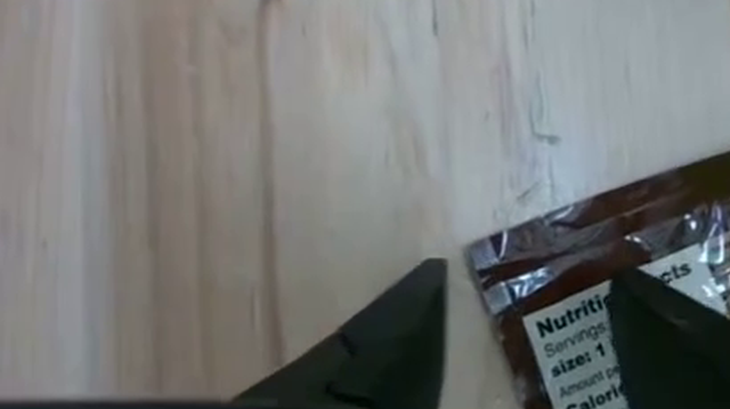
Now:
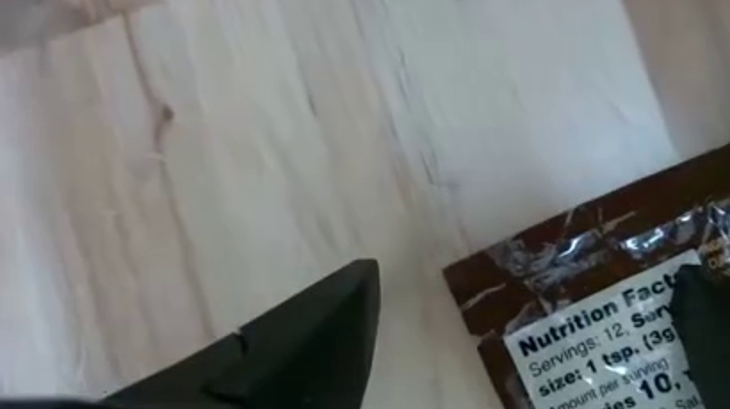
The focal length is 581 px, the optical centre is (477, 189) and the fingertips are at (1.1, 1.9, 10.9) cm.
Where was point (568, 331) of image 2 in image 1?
[582, 314]
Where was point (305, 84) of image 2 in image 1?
[432, 0]
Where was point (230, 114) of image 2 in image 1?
[346, 8]
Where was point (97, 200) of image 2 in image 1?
[176, 51]
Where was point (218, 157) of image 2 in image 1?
[322, 46]
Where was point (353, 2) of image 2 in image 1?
out of view
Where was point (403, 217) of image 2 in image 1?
[498, 158]
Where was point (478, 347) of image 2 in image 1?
[498, 325]
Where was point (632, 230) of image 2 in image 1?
[646, 222]
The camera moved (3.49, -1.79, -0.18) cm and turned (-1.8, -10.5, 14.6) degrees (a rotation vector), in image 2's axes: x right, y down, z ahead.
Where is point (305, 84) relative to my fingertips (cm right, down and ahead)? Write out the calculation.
Same point in image 1: (432, 0)
Lens distortion: small
With the camera's turn undone = (432, 0) rotated by (1.8, 10.5, -14.6) degrees = (489, -15)
Parallax in x = 489 - 305 = 184 px
Pixels from centre = 489 - 477 = 12 px
Depth = (focal length * move right - pixels from centre * move ahead) / parallax = (581 * 3.49 - 12 * (-0.18)) / 184 = (2027.69 - (-2.16)) / 184 = 2029.85 / 184 = 11.0 cm
Right of the camera = (x - centre x) * depth / focal length = (305 - 477) * 11.0 / 581 = -3.3 cm
Down from the camera = (y - centre y) * depth / focal length = (84 - 189) * 11.0 / 581 = -2.0 cm
Offset = (right, down, depth) - fingertips = (-3.3, -2.0, 11.0) - (1.1, 1.9, 10.9) = (-4.4, -3.9, 0.1) cm
Would closing now pinch that exact spot? no
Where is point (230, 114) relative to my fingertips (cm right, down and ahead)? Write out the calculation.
Same point in image 1: (346, 8)
Lens distortion: small
With the camera's turn undone = (346, 8) rotated by (1.8, 10.5, -14.6) degrees = (410, 19)
Parallax in x = 410 - 230 = 180 px
Pixels from centre = 410 - 477 = -67 px
Depth = (focal length * move right - pixels from centre * move ahead) / parallax = (581 * 3.49 - (-67) * (-0.18)) / 180 = (2027.69 - 12.06) / 180 = 2015.63 / 180 = 11.2 cm
Right of the camera = (x - centre x) * depth / focal length = (230 - 477) * 11.2 / 581 = -4.8 cm
Down from the camera = (y - centre y) * depth / focal length = (114 - 189) * 11.2 / 581 = -1.4 cm
Offset = (right, down, depth) - fingertips = (-4.8, -1.4, 11.2) - (1.1, 1.9, 10.9) = (-5.9, -3.3, 0.3) cm
Would closing now pinch that exact spot? no
